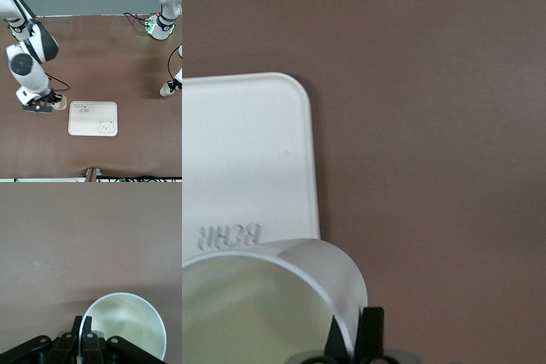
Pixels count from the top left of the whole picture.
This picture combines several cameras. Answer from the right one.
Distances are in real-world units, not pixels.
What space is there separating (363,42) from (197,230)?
252 millimetres

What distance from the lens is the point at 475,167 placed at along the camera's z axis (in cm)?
42.3

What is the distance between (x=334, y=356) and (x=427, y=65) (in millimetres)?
338

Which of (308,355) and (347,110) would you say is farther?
(347,110)

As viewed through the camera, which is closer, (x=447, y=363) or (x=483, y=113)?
(x=483, y=113)

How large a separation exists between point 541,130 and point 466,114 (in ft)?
0.243

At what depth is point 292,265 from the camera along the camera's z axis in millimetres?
142

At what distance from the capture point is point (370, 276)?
44.3 cm

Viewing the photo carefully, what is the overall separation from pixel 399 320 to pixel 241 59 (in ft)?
0.998

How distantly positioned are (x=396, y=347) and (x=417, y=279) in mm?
75

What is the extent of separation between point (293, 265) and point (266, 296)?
79 mm

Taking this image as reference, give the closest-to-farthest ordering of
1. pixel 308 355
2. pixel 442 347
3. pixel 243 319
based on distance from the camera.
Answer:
pixel 308 355, pixel 243 319, pixel 442 347

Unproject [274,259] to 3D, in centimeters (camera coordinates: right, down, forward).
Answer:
(-2.9, 2.5, 14.4)

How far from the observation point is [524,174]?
1.377ft

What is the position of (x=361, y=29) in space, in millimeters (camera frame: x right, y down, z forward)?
(-2, -147, 417)

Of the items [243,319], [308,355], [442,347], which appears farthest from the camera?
[442,347]

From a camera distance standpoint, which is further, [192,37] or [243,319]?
[192,37]

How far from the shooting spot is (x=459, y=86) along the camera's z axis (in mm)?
415

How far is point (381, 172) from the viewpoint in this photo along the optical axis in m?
0.431

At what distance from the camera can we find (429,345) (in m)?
0.445

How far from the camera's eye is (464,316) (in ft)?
1.442

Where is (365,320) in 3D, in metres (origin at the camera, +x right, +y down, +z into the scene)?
(0.001, 0.047, 0.149)

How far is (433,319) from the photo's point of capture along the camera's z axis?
17.42 inches
